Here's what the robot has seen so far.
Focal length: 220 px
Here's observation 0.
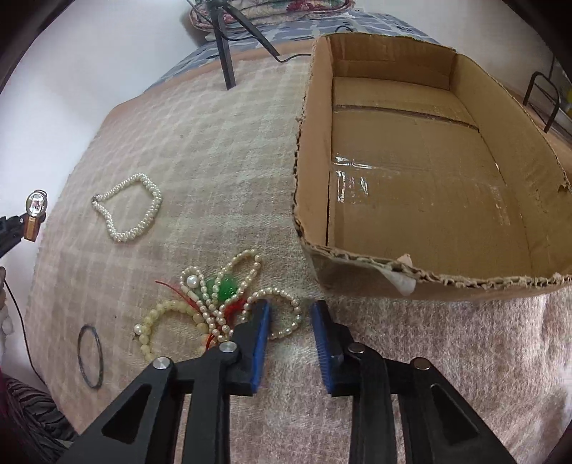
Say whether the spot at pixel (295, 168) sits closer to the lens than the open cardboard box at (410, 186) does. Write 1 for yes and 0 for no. 1
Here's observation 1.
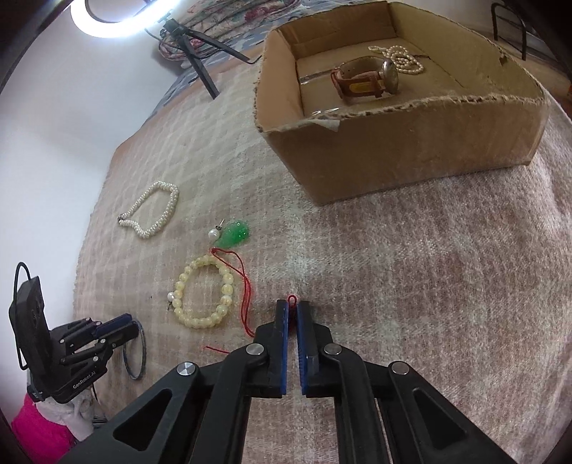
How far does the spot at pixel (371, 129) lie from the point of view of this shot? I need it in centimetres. The spot at pixel (371, 129) sits about 7.0 cm away.
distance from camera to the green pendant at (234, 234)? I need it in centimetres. That's 15.7 cm.
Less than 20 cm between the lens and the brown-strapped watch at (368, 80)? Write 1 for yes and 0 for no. 1
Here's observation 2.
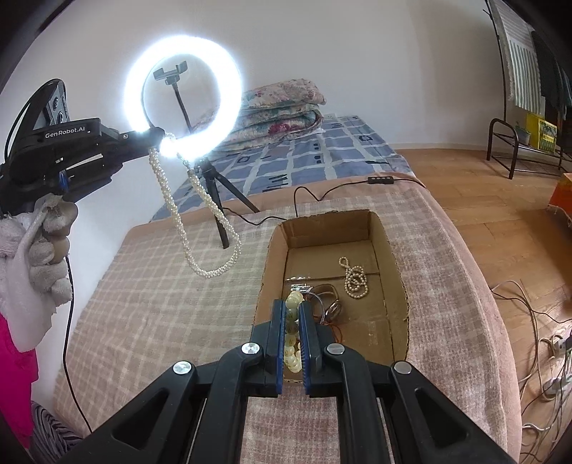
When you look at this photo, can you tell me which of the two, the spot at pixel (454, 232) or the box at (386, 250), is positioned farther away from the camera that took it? Looks like the spot at pixel (454, 232).
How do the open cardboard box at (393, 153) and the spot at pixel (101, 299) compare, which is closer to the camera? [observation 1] I'd say the open cardboard box at (393, 153).
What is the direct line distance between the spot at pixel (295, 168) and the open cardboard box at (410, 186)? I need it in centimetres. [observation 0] I get 9.4 cm.
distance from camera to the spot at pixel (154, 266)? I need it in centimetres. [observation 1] Roughly 19.5 cm from the viewpoint.
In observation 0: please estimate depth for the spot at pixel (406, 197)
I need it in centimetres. It's about 12.1 cm away.
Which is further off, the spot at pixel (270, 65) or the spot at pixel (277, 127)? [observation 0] The spot at pixel (270, 65).
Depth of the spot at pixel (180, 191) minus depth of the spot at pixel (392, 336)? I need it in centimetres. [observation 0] My estimate is 7.5 cm.
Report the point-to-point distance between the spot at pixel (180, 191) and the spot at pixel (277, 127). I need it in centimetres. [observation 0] ~10.6 cm
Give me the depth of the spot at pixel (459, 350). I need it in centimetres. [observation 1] Roughly 7.4 cm.
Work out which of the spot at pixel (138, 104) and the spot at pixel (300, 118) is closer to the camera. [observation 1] The spot at pixel (300, 118) is nearer.
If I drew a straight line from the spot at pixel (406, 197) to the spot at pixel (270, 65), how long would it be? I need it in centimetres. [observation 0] I get 31.6 cm.
